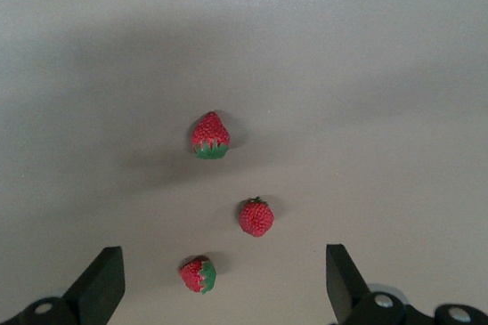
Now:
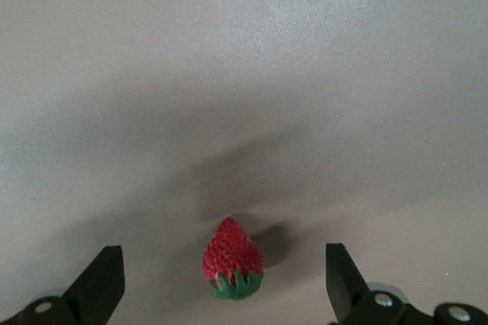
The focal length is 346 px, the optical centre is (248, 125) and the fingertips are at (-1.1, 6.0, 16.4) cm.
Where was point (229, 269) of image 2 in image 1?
[209, 138]
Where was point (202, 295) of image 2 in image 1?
[187, 165]
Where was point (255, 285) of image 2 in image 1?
[223, 151]
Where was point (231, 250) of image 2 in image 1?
[212, 128]
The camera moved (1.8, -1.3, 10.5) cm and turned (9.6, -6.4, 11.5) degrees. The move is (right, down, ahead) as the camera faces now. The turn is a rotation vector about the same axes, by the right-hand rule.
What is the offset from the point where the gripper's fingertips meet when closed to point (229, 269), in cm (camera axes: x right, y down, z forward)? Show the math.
Same point in image 1: (209, 138)
Lens distortion: small
Corrected for the turn = (209, 138) rotated by (-9.6, 6.4, -11.5) degrees = (257, 200)
Shift in y = 200 - 269 = -69 px
Pixels from centre = 200 - 125 = 75 px
Depth = (focal length * move down - pixels from centre * move ahead) / shift = (346 * (-1.3) - 75 * 10.5) / (-69) = (-449.8 - 787.5) / (-69) = -1237.3 / (-69) = 17.9 cm
Right of the camera = (x - centre x) * depth / focal length = (229 - 248) * 17.9 / 346 = -1.0 cm
Down from the camera = (y - centre y) * depth / focal length = (269 - 125) * 17.9 / 346 = 7.4 cm
Offset = (right, down, depth) - fingertips = (-1.0, 7.4, 17.9) - (-1.1, 6.0, 16.4) = (0.1, 1.4, 1.5) cm
Would closing now pinch that exact spot? maybe
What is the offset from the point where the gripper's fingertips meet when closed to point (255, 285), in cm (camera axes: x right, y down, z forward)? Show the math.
Same point in image 1: (223, 151)
Lens distortion: small
Corrected for the turn = (223, 151) rotated by (-9.6, 6.4, -11.5) degrees = (273, 211)
Shift in y = 211 - 285 = -74 px
Pixels from centre = 211 - 125 = 86 px
Depth = (focal length * move down - pixels from centre * move ahead) / shift = (346 * (-1.3) - 86 * 10.5) / (-74) = (-449.8 - 903) / (-74) = -1352.8 / (-74) = 18.3 cm
Right of the camera = (x - centre x) * depth / focal length = (255 - 248) * 18.3 / 346 = 0.4 cm
Down from the camera = (y - centre y) * depth / focal length = (285 - 125) * 18.3 / 346 = 8.5 cm
Offset = (right, down, depth) - fingertips = (0.4, 8.5, 18.3) - (-1.1, 6.0, 16.4) = (1.5, 2.5, 1.9) cm
Would closing now pinch that exact spot? no
